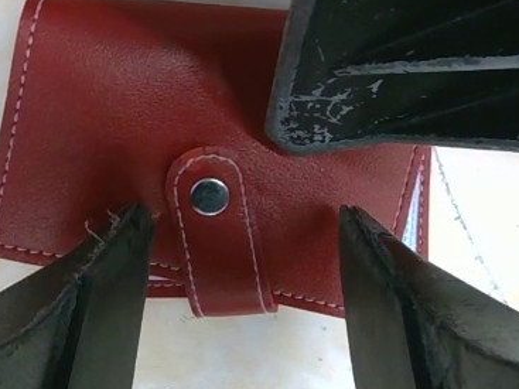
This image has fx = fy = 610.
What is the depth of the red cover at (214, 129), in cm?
15.4
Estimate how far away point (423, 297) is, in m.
0.090
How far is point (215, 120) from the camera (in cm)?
14.8
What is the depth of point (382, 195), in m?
0.153
